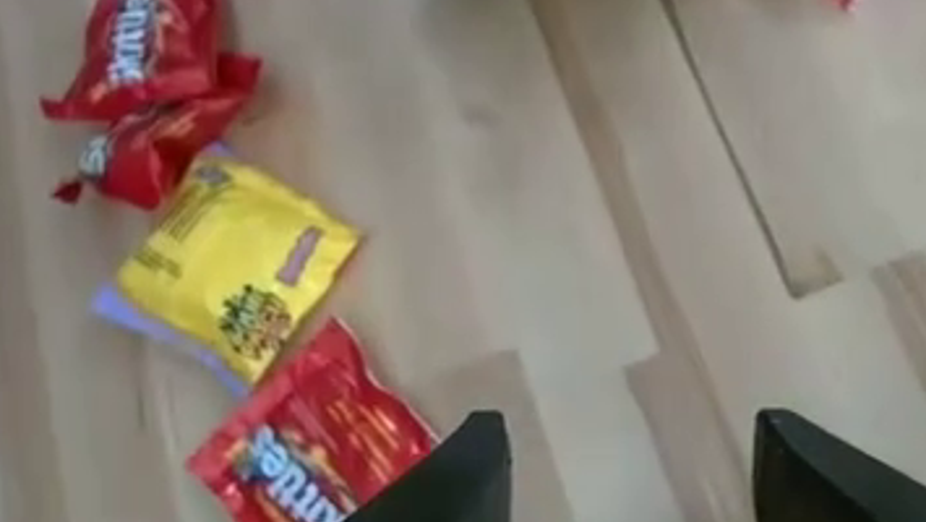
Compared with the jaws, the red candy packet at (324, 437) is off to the left.
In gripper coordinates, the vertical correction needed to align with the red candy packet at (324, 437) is 80 millimeters down.
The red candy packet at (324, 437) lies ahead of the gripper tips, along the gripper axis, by 153 millimeters.
